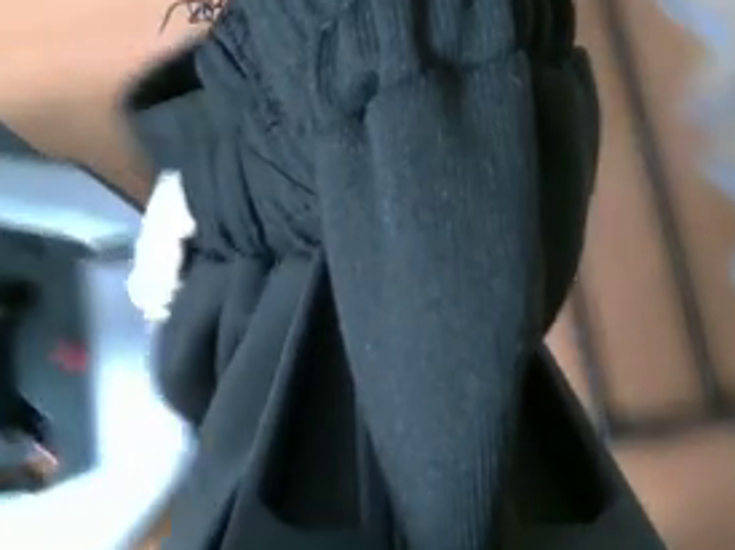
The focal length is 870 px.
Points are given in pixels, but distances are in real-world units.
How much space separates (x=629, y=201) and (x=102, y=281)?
0.768 meters

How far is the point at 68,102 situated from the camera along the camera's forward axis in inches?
48.66

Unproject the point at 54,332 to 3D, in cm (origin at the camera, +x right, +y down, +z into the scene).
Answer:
(-34.8, 6.3, 94.0)

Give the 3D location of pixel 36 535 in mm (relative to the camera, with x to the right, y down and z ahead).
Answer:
(-351, 275, 886)

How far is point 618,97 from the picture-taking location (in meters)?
1.314

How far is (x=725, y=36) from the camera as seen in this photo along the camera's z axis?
1.285 metres

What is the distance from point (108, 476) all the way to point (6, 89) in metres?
0.636

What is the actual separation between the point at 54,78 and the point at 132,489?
2.125 ft

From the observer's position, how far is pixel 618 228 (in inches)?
50.26

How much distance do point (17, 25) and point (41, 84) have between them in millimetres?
99

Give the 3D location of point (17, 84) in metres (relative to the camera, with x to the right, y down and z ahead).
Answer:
(-0.511, -0.278, 1.235)

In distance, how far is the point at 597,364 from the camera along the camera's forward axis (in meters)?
1.231

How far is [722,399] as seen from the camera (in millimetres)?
1240

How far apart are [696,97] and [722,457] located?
20.99 inches

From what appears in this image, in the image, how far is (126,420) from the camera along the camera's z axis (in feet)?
3.031

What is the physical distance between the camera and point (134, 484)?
90.9 cm

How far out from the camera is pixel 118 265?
0.956m

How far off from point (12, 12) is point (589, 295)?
93.9 centimetres
